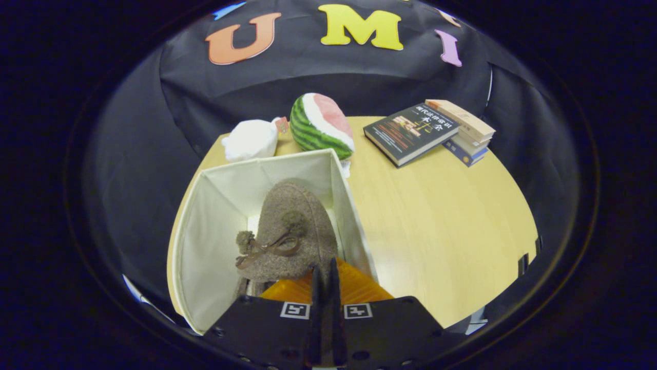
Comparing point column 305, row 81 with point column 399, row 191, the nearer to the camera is point column 399, row 191.
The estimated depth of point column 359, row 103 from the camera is 64.6 cm.
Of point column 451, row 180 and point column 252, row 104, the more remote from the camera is point column 252, row 104.
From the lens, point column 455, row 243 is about 25.0 cm away.
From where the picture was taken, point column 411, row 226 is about 29.3 cm away.
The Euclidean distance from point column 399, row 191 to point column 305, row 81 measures 58.7 cm.
